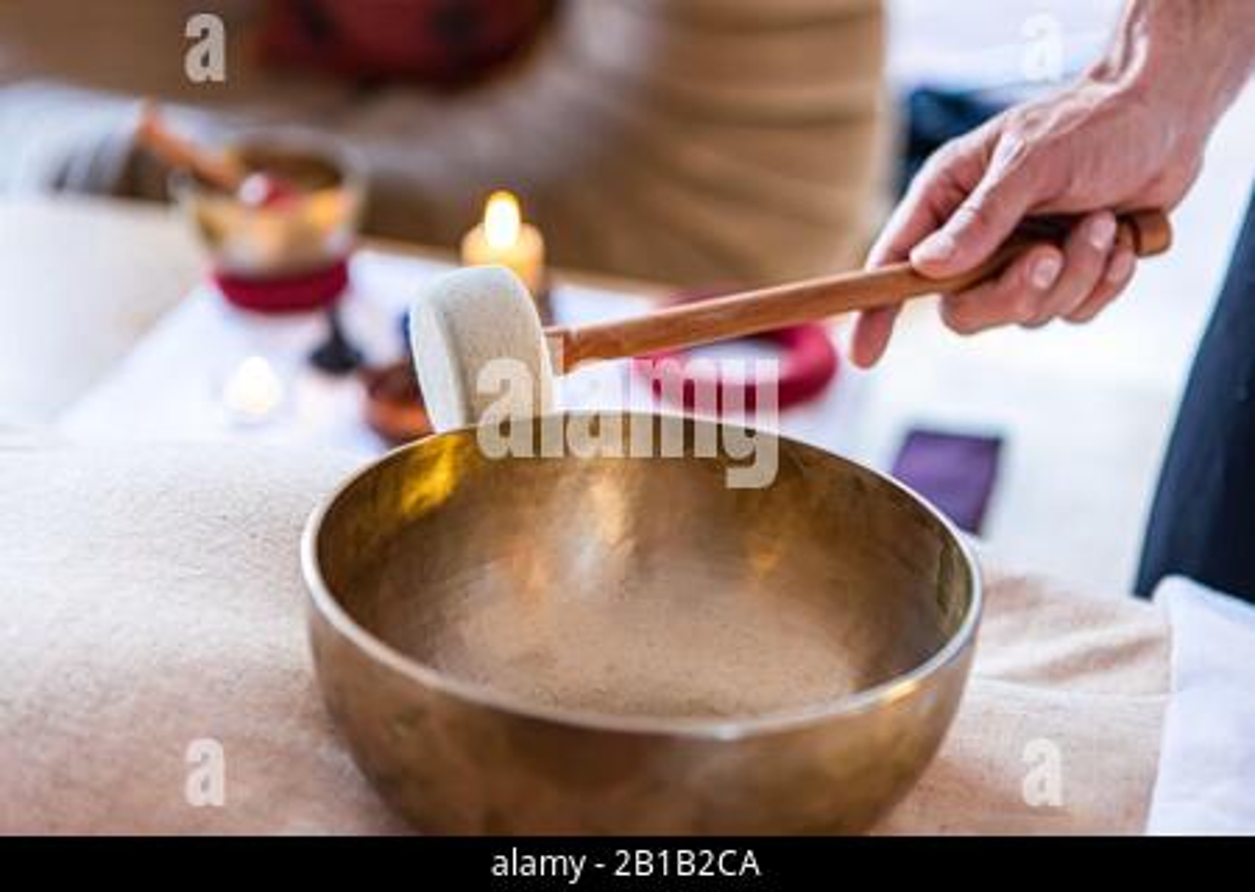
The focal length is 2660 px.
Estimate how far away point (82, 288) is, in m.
1.74
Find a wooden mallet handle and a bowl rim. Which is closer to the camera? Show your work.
Wooden mallet handle: at (821, 296), depth ≈ 106.5 cm
Bowl rim: at (637, 723), depth ≈ 78.9 cm
Comparison: 78.9 < 106.5
Closer to the camera: bowl rim
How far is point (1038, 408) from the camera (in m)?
2.19
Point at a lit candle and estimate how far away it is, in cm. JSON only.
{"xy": [506, 243], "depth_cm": 160.6}
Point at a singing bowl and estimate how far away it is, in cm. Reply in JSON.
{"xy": [634, 634], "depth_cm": 96.3}
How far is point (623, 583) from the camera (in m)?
0.97
